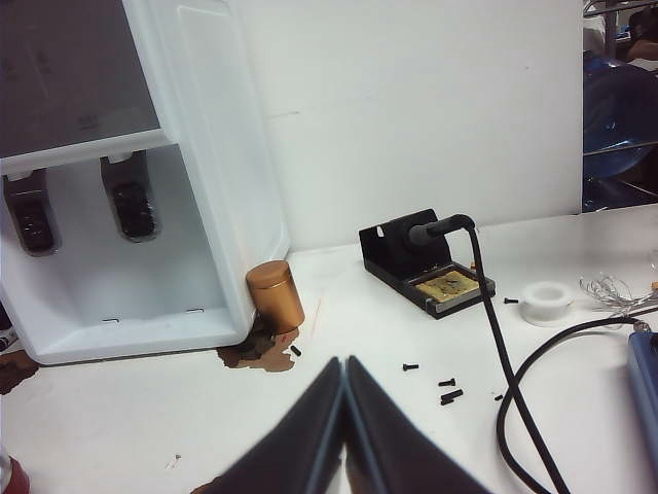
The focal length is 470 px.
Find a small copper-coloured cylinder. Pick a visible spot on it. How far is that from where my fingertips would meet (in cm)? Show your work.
Where the fingertips would meet: at (291, 427), depth ≈ 9.6 cm
Small copper-coloured cylinder: at (270, 282), depth ≈ 47.6 cm
Ahead = object depth - fingertip depth = 47.6 - 9.6 = 38.0 cm
Right of the fingertips ≈ -5.6 cm
Down from the fingertips ≈ 0.1 cm
Straight-line distance = √(ahead² + right² + down²) = √(38.0² + (-5.6)² + 0.1²) = 38.4 cm
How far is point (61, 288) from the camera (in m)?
0.51
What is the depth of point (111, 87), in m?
0.38
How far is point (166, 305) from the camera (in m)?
0.52
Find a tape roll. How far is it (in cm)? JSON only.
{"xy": [547, 298], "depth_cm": 45.1}
